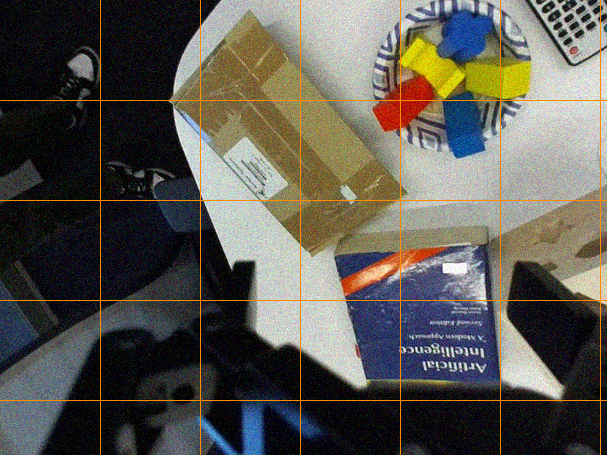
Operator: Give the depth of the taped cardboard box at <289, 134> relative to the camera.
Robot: 52.8 centimeters.
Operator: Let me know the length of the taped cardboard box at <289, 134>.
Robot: 25.6 centimeters.
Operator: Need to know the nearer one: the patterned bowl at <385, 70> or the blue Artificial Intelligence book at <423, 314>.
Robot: The patterned bowl.
